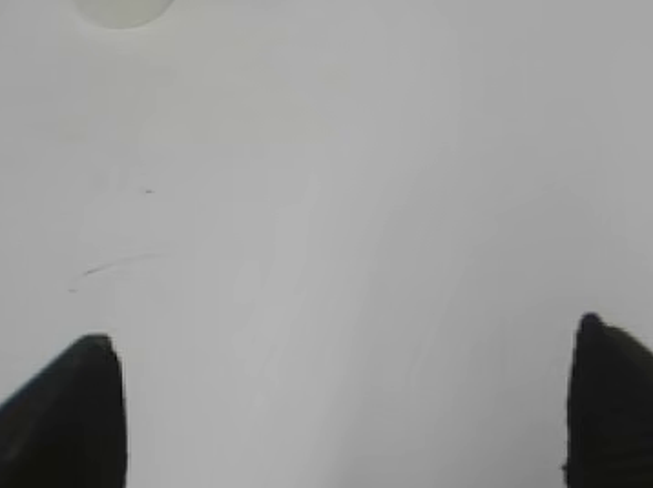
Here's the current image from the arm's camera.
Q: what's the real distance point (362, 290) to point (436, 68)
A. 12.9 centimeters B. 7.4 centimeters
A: A
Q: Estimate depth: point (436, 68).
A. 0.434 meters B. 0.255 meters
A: A
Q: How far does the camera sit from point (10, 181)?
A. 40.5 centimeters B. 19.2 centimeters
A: A
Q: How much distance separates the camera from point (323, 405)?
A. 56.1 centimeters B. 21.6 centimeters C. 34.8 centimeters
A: C
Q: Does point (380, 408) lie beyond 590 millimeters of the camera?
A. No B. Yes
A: A
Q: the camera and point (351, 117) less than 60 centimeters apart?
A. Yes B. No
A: A
